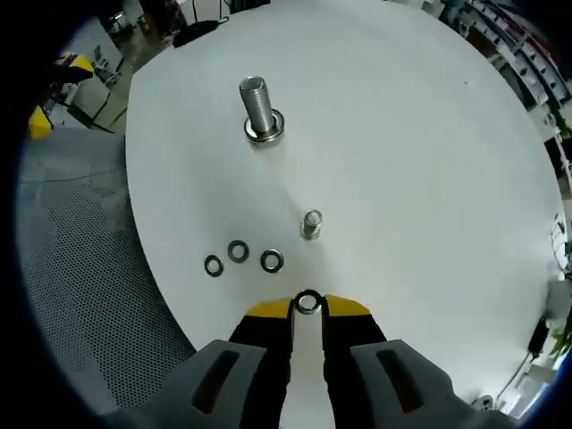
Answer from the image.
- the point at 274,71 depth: 184 millimeters
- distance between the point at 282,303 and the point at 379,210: 110 millimeters
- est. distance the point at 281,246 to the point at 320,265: 34 millimeters
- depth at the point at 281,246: 149 millimeters
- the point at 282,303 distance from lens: 95 millimeters
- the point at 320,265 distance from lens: 146 millimeters
